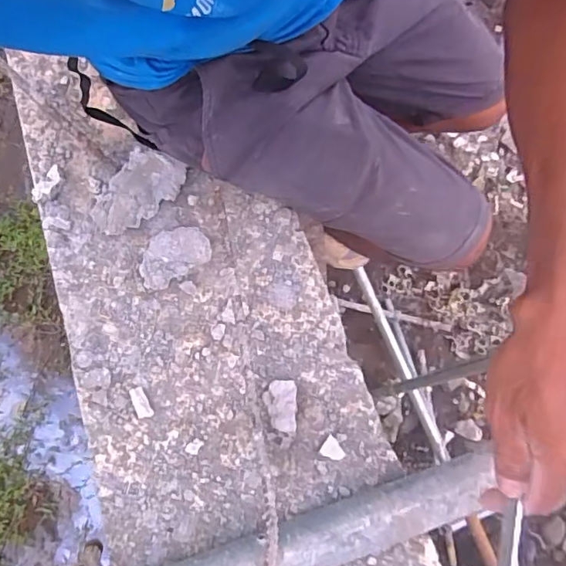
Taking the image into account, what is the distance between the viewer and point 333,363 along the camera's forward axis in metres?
0.59

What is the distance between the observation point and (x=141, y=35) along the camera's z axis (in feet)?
1.22

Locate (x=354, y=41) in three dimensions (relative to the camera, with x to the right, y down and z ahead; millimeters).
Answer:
(72, -271, 593)

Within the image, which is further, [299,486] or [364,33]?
[364,33]

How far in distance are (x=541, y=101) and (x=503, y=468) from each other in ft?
0.84

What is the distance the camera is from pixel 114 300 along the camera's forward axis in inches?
22.17

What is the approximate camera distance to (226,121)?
20.50 inches

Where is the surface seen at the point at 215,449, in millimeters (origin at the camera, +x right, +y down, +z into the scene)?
(-73, 164, 532)

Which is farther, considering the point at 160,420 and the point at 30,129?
the point at 30,129

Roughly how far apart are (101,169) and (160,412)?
0.976 ft

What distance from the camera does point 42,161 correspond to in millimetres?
596

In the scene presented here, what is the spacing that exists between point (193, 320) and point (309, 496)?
0.21 meters

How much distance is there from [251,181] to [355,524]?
33.7 cm

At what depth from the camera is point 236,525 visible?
51.3 centimetres

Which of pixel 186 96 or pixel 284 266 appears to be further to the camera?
pixel 284 266

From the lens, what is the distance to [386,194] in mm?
586

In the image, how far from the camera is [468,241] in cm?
62.9

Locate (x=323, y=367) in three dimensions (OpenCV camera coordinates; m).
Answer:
(0.034, 0.087, 0.583)

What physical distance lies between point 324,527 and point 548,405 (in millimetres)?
223

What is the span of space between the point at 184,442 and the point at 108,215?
258mm

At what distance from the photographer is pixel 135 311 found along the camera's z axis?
563mm
